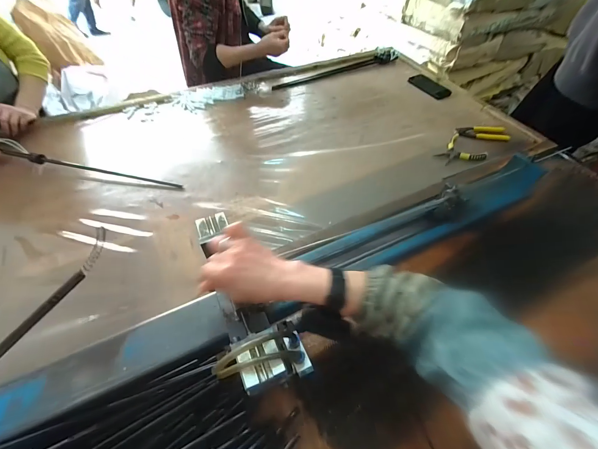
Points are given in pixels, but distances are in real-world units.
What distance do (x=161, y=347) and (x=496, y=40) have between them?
2.210 meters

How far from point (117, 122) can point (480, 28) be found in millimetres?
1819

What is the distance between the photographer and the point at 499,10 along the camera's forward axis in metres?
1.399

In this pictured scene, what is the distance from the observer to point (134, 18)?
184.0cm

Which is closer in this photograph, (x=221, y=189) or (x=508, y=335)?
(x=508, y=335)

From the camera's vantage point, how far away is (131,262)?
23.80 inches

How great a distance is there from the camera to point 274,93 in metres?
1.021

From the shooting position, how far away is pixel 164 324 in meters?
0.430

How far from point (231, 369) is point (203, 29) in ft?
3.360

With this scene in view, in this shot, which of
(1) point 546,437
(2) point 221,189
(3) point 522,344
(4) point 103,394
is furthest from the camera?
(2) point 221,189

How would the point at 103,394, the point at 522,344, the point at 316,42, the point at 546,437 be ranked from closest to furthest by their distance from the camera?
the point at 546,437, the point at 522,344, the point at 103,394, the point at 316,42

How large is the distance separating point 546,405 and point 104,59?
2568 mm

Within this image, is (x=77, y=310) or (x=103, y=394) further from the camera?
(x=77, y=310)

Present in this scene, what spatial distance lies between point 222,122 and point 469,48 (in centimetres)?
163.2

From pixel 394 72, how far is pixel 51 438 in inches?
54.28

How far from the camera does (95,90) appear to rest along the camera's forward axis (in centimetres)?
183.1

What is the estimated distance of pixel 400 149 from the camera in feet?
2.860

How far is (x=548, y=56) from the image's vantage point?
5.854 feet

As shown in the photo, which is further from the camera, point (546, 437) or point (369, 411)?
point (369, 411)

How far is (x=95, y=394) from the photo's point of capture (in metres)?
0.375

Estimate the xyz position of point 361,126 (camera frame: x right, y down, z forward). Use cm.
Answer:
(21.3, -33.0, 92.6)

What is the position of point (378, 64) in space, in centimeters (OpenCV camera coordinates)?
(34.0, -68.5, 117.2)

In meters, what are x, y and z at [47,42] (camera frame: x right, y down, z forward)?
(-1.548, -1.123, 1.685)
